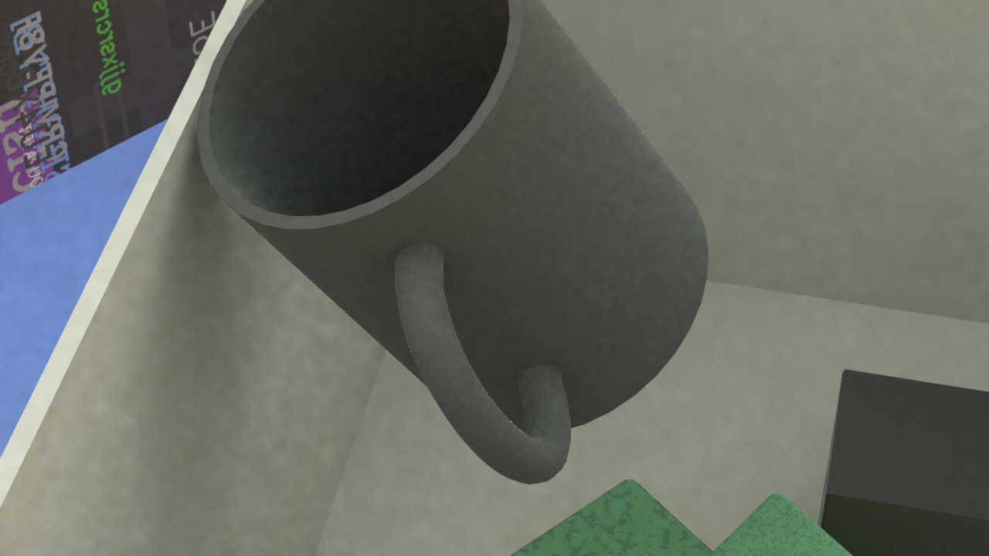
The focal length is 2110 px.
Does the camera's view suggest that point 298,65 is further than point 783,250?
No

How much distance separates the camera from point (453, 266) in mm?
438

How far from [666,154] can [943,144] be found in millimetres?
89

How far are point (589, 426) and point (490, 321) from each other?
0.227 m

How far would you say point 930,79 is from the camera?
2.098ft

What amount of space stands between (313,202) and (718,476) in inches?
8.68

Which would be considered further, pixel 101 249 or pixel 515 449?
pixel 101 249

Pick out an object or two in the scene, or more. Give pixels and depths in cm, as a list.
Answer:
- mug (484, 226): 43.2 cm

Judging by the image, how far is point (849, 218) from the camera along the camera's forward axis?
687 millimetres

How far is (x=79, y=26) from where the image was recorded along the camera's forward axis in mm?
884

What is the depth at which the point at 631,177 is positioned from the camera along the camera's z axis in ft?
1.526

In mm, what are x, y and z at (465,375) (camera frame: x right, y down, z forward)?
(-6, 19, 419)

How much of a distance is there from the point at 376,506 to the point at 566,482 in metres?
0.060

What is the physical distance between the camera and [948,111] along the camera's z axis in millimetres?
647

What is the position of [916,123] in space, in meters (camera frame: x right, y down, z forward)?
(0.131, -0.048, 0.653)

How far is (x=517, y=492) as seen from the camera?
2.159 ft

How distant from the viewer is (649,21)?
647 millimetres

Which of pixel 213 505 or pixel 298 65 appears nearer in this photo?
pixel 298 65
